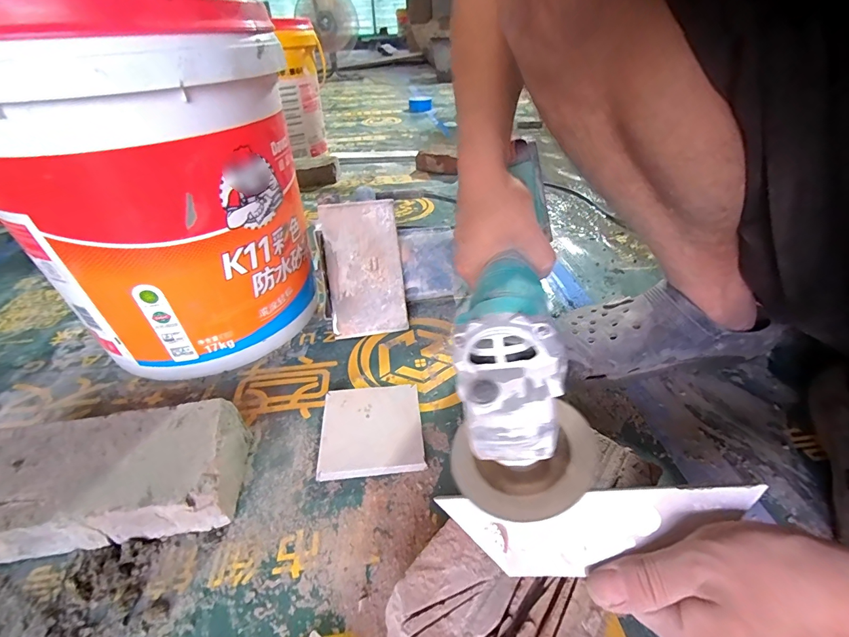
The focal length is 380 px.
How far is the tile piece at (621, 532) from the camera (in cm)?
22.9
